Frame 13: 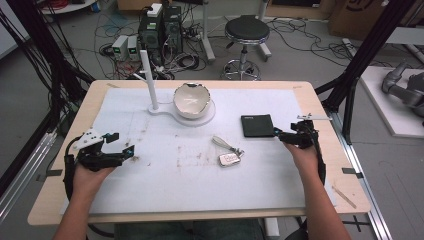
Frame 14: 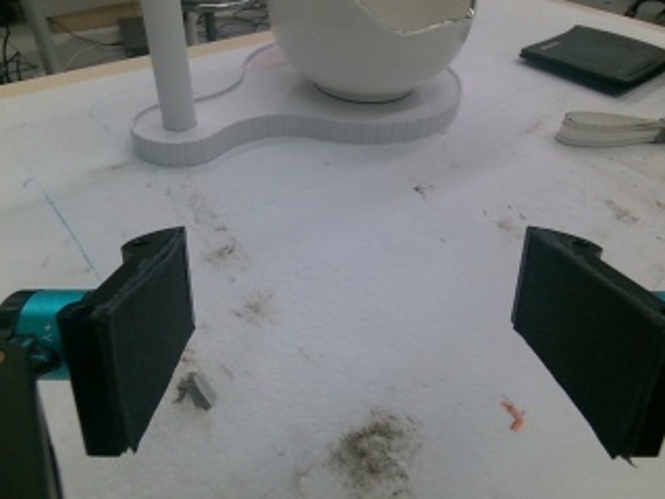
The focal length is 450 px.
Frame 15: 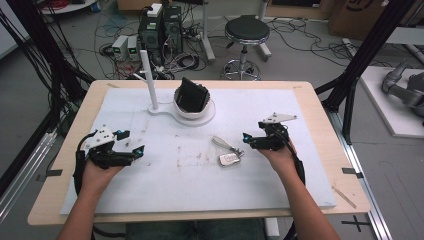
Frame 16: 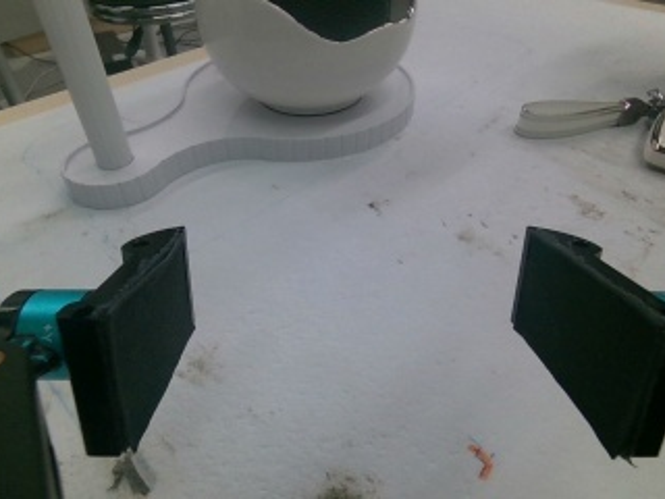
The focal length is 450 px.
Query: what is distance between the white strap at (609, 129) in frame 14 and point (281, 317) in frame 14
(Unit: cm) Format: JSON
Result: {"result_cm": 26.9}
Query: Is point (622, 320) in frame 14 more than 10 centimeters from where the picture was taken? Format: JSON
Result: {"result": false}
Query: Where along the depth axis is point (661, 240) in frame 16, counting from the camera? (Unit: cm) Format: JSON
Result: {"result_cm": 23.6}
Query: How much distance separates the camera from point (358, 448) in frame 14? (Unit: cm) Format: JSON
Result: {"result_cm": 15.2}
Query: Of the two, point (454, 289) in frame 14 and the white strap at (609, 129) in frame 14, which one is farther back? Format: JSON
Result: {"result": "white strap at (609, 129) in frame 14"}
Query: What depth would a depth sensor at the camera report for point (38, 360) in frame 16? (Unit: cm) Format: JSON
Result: {"result_cm": 7.0}
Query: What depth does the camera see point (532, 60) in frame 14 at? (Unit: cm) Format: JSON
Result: {"result_cm": 44.5}
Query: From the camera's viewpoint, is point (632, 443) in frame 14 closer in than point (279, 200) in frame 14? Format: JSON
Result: {"result": true}
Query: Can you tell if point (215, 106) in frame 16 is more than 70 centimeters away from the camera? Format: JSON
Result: {"result": false}
